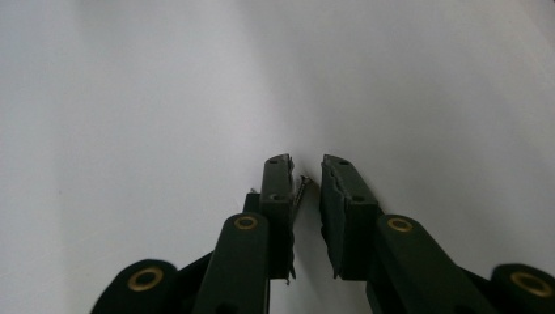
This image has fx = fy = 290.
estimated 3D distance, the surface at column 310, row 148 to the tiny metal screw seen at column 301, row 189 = 2.0 cm
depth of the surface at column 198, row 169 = 11.9 cm
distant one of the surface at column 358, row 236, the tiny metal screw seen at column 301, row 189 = the tiny metal screw seen at column 301, row 189
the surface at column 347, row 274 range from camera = 7.2 cm
